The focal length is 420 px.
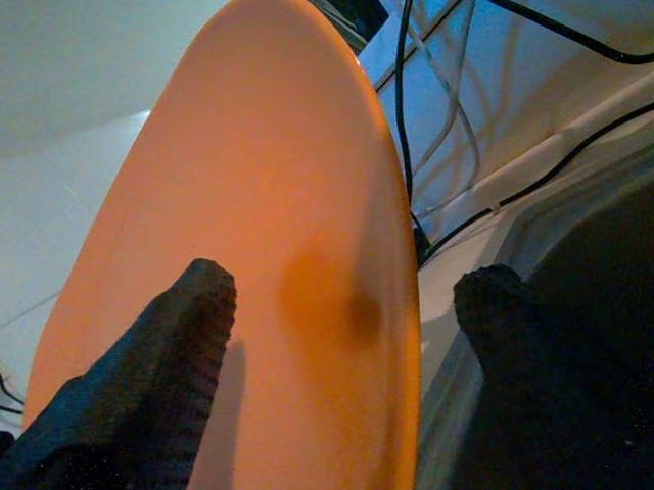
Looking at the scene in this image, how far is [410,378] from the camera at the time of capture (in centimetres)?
8.5

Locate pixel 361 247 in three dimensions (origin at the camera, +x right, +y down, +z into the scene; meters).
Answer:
(0.008, 0.002, 0.101)

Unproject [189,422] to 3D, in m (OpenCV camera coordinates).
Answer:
(-0.024, 0.032, 0.071)

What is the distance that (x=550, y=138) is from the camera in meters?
0.407

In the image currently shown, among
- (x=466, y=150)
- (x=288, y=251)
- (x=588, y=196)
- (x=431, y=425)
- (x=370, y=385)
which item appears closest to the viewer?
(x=370, y=385)

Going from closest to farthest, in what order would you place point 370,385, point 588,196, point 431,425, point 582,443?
point 582,443
point 370,385
point 431,425
point 588,196

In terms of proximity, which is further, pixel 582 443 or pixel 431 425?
pixel 431 425

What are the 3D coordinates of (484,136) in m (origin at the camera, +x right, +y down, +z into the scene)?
(0.173, -0.113, 0.444)

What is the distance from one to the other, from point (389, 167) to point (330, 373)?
0.053 metres

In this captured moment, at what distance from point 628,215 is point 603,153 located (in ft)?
0.316

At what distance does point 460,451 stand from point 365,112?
0.186m

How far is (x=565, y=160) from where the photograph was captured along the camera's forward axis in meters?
0.398

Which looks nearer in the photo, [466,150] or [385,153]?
[385,153]

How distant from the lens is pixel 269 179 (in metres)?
0.144

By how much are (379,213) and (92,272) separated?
0.211 m

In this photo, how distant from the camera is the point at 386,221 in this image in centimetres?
9.3

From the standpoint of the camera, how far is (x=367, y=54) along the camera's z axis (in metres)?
0.446

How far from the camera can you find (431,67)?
1.368 ft

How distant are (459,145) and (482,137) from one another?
0.089ft

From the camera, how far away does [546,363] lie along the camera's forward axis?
0.234ft

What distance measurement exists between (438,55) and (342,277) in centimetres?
37.7

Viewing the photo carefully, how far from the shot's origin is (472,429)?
0.710 feet

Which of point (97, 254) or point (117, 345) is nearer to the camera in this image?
point (117, 345)
